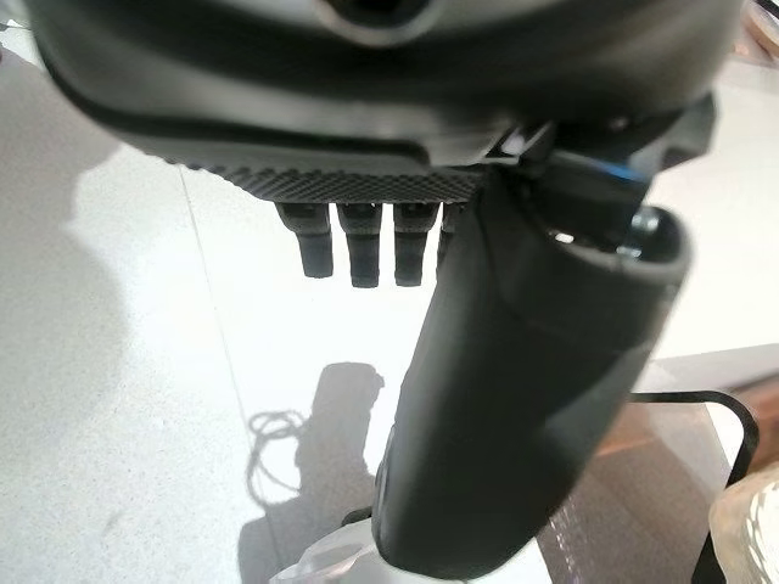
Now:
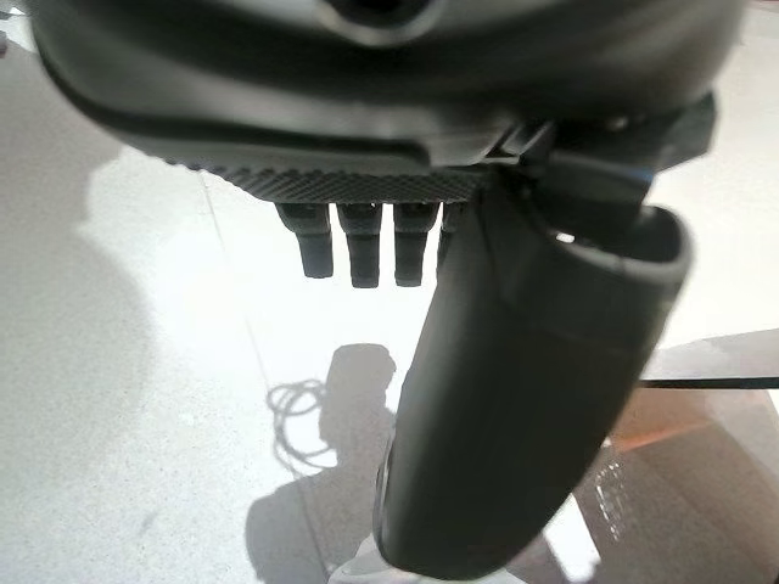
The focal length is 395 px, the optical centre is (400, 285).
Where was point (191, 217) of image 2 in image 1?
[174, 228]
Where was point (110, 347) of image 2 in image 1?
[86, 351]
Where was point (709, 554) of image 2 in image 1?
[647, 564]
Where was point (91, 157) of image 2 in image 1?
[82, 166]
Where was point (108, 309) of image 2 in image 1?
[87, 314]
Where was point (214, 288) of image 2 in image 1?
[192, 298]
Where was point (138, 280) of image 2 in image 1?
[118, 287]
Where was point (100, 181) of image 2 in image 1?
[87, 191]
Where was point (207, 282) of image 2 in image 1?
[185, 292]
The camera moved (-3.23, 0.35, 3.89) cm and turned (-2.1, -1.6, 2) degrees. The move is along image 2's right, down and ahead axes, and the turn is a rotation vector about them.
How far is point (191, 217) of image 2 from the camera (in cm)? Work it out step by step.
Same point in image 1: (174, 228)
Lens distortion: small
Without the rotation = (174, 228) rotated by (2.1, 1.6, -2) degrees = (185, 222)
Disparity in x = 185 − 191 = -6 px, too small to triangulate
Estimated depth ≈ 69.6 cm
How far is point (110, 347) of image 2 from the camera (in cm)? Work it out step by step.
Same point in image 1: (86, 351)
Lens distortion: small
Without the rotation = (86, 351) rotated by (2.1, 1.6, -2) degrees = (108, 345)
Disparity in x = 108 − 110 = -2 px, too small to triangulate
Estimated depth ≈ 59.3 cm
